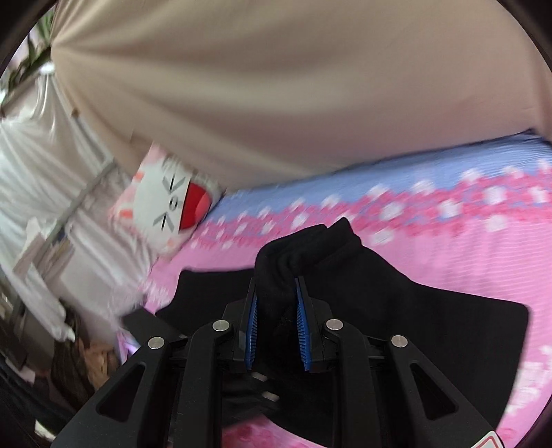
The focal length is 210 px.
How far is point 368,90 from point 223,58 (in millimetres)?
234

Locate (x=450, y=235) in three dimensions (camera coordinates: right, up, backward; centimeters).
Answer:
(27.1, -0.5, -25.1)

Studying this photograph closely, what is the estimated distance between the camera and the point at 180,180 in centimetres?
67.9

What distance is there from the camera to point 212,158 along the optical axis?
0.537m

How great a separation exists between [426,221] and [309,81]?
0.292 metres

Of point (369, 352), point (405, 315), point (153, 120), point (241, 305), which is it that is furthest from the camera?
point (153, 120)

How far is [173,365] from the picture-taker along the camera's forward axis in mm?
60

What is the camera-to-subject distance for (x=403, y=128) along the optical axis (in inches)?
10.77

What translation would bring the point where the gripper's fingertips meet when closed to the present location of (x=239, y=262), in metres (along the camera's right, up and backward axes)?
(-0.085, -0.036, -0.375)

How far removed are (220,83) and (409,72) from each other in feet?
1.010

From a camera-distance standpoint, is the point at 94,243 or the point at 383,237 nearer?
the point at 383,237

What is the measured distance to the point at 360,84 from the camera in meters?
0.236

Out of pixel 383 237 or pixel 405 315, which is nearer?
pixel 405 315

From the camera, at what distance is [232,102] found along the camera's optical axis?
1.088 ft

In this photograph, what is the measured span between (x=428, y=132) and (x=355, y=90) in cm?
14.2

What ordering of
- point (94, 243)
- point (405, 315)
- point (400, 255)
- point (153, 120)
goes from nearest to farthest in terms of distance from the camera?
point (405, 315) < point (400, 255) < point (153, 120) < point (94, 243)

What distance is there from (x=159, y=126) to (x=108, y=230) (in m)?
0.552

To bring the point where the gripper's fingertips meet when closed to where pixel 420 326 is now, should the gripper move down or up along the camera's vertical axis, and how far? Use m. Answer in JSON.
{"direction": "down", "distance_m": 0.070}

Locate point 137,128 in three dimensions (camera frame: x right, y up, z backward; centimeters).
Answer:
(-44.7, 33.9, -53.2)

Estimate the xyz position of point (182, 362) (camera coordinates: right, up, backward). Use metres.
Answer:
(-0.033, -0.047, -0.061)

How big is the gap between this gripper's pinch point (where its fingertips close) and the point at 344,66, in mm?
299

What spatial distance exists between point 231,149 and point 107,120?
0.593m

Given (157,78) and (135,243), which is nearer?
(157,78)

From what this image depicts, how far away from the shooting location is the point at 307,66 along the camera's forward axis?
0.240 meters

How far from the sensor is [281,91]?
290 mm

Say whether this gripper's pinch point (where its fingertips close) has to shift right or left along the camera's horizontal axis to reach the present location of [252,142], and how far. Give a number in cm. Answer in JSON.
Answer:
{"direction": "left", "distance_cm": 4.9}

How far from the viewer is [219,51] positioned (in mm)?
246
